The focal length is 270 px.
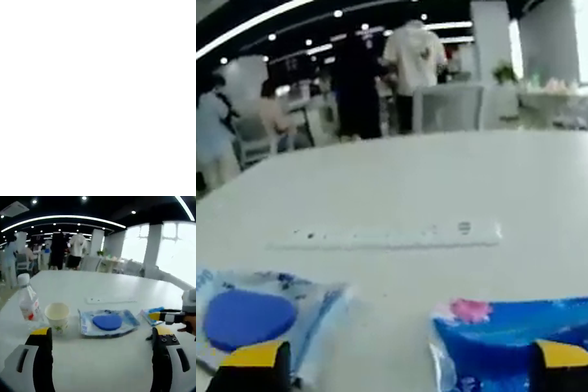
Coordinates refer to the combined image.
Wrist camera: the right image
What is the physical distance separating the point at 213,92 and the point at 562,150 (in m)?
2.83

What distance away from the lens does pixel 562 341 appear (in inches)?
4.84

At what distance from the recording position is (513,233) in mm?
284

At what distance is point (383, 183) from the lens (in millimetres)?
489

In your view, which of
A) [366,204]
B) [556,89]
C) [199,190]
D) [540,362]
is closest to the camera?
[540,362]

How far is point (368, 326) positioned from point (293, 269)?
0.13 metres

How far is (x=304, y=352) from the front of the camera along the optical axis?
0.16 m

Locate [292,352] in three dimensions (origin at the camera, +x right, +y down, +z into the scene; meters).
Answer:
(-0.075, 0.112, 0.168)

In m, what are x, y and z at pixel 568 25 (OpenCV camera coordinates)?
(2.667, -2.808, 3.054)

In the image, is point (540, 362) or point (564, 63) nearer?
point (540, 362)

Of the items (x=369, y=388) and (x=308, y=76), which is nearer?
(x=369, y=388)

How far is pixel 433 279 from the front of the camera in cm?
23.8

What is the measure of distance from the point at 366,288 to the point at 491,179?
0.29 meters

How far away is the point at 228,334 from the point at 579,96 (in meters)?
3.16

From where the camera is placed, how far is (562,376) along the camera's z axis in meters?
0.07

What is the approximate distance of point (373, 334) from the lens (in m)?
0.19

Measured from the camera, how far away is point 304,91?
3.12 m
